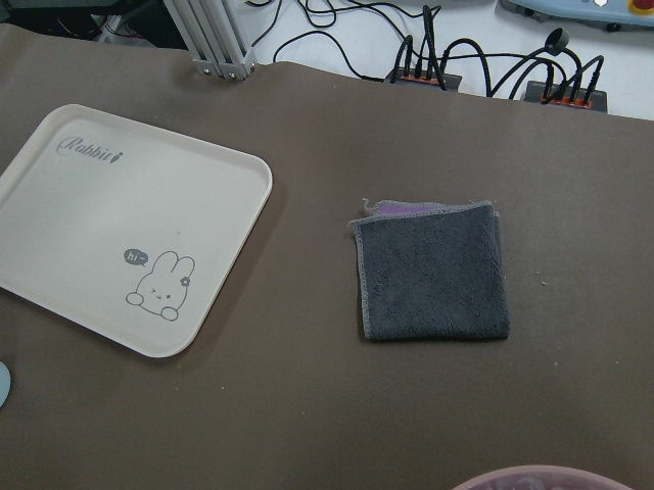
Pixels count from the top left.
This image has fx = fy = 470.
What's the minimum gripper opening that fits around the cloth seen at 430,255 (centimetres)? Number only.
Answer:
12.3
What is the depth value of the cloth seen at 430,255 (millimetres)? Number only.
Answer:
422
